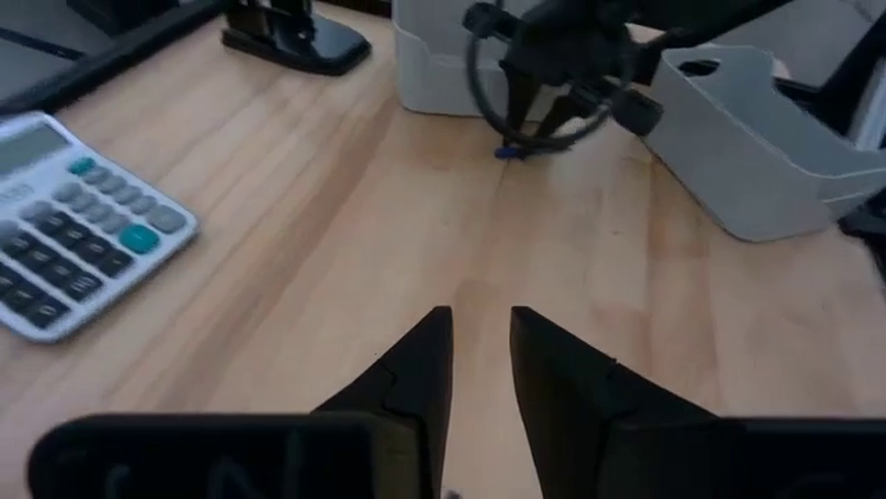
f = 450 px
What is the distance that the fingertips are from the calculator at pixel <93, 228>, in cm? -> 31 centimeters
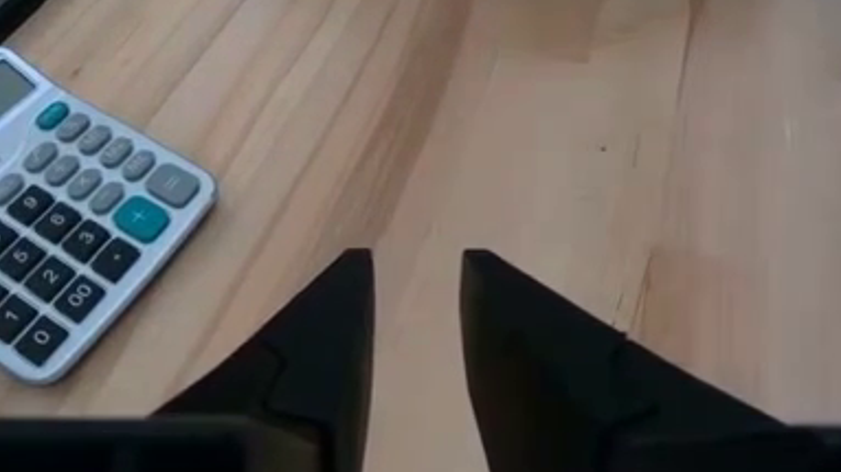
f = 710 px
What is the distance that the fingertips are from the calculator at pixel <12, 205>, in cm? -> 27 centimeters
